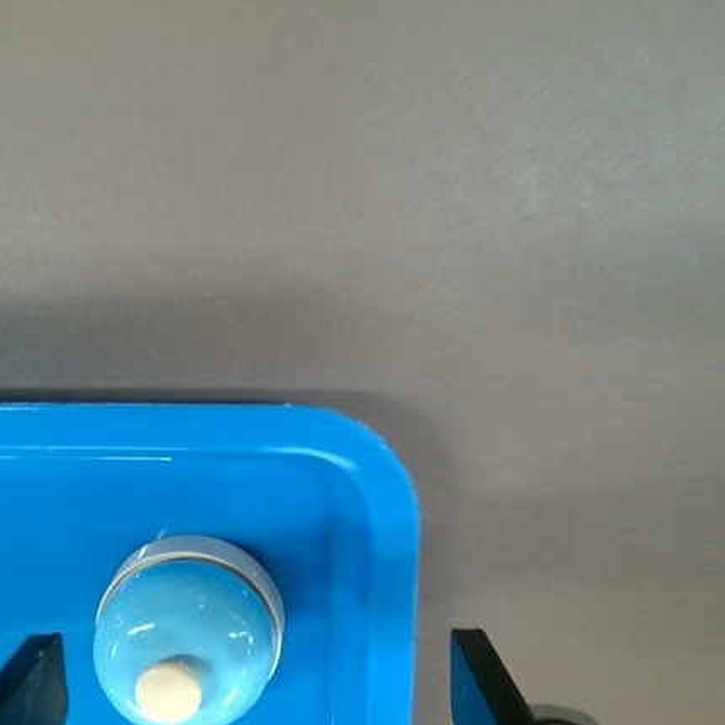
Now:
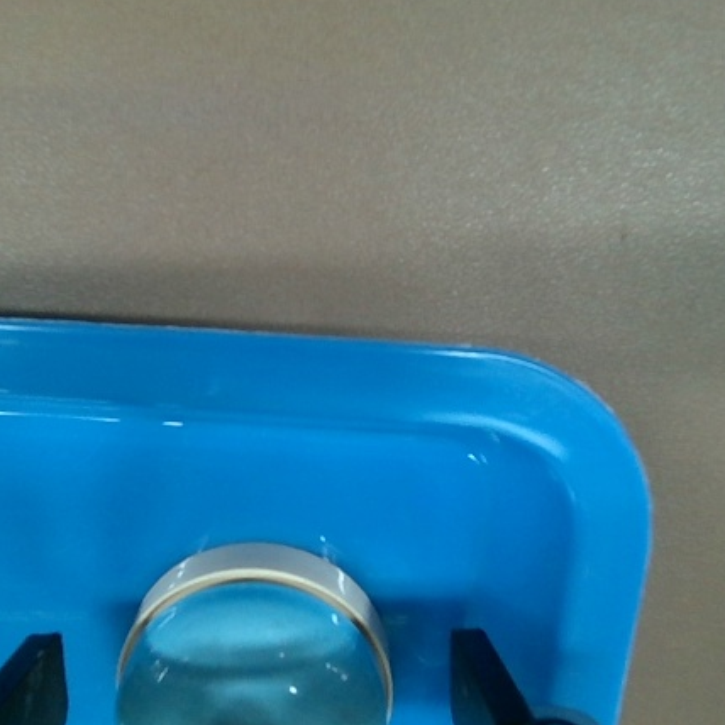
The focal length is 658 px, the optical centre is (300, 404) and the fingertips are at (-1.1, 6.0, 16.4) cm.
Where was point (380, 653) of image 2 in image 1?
[270, 605]
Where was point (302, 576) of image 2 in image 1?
[215, 556]
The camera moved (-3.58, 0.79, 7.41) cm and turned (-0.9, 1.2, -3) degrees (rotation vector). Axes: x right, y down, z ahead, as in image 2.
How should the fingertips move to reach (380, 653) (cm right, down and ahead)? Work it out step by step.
Match in image 1: (270, 605)
Lens distortion: small
Corrected for the turn = (270, 605) rotated by (0.9, -1.2, 3) degrees = (246, 592)
Disparity in x = 246 - 380 = -134 px
Pixels from centre = 246 - 300 = -54 px
Depth = (focal length · move right - pixels from centre · move ahead) / disparity = (658 · (-3.58) - (-54) · 7.41) / (-134) = (-2355.64 - (-400.14)) / (-134) = -1955.5 / (-134) = 14.6 cm
Right of the camera = (x - centre x) · depth / focal length = (380 - 300) · 14.6 / 658 = 1.8 cm
Down from the camera = (y - centre y) · depth / focal length = (653 - 404) · 14.6 / 658 = 5.5 cm
Offset = (right, down, depth) - fingertips = (1.8, 5.5, 14.6) - (-1.1, 6.0, 16.4) = (2.9, -0.5, -1.8) cm
Would the fingertips close on that exact spot? maybe
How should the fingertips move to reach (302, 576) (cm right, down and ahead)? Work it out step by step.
Match in image 1: (215, 556)
Lens distortion: small
Corrected for the turn = (215, 556) rotated by (0.9, -1.2, 3) degrees = (194, 541)
Disparity in x = 194 - 302 = -108 px
Pixels from centre = 194 - 300 = -106 px
Depth = (focal length · move right - pixels from centre · move ahead) / disparity = (658 · (-3.58) - (-106) · 7.41) / (-108) = (-2355.64 - (-785.46)) / (-108) = -1570.18 / (-108) = 14.5 cm
Right of the camera = (x - centre x) · depth / focal length = (302 - 300) · 14.5 / 658 = 0.0 cm
Down from the camera = (y - centre y) · depth / focal length = (576 - 404) · 14.5 / 658 = 3.8 cm
Offset = (right, down, depth) - fingertips = (0.0, 3.8, 14.5) - (-1.1, 6.0, 16.4) = (1.1, -2.2, -1.9) cm
Would the fingertips close on that exact spot? no
